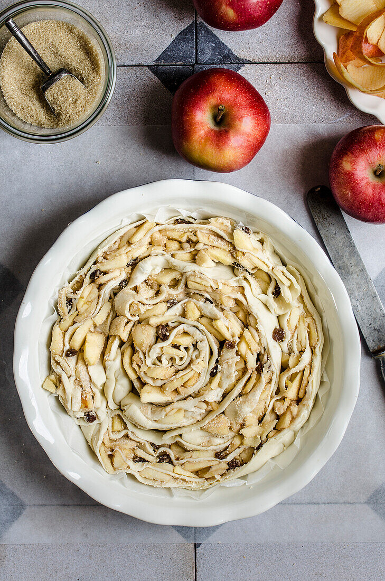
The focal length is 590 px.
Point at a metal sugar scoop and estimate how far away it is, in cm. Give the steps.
Position in the image: (38, 59)
Edge pixels: (7, 20), (54, 113)
Size in the image = √((54 − 7)² + (113 − 20)²) = 104 px
Actual size ≈ 7.9 cm
Depth = focal length × actual size ÷ size in the image = 590 × 7.9 ÷ 104 = 44.8 cm
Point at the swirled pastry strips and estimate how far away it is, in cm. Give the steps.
Position in the image: (187, 352)
Edge pixels: (46, 387), (320, 319)
Size in the image = √((320 − 46)² + (387 − 319)²) = 282 px
Actual size ≈ 22.1 cm
Depth = focal length × actual size ÷ size in the image = 590 × 22.1 ÷ 282 = 46.2 cm
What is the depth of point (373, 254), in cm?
51.5
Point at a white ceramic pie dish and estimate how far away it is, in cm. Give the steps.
Position in the image: (78, 449)
Edge pixels: (16, 333), (357, 384)
Size in the image = √((357 − 16)² + (384 − 333)²) = 345 px
Actual size ≈ 26.7 cm
Depth = focal length × actual size ÷ size in the image = 590 × 26.7 ÷ 345 = 45.7 cm
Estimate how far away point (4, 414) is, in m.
0.52
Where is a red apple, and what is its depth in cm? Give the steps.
Position in the image: (219, 121)
Edge pixels: (206, 69), (232, 170)
Size in the image = √((232 − 206)² + (170 − 69)²) = 104 px
Actual size ≈ 8.1 cm
Depth = focal length × actual size ÷ size in the image = 590 × 8.1 ÷ 104 = 46.0 cm
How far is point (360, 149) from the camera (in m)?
0.47
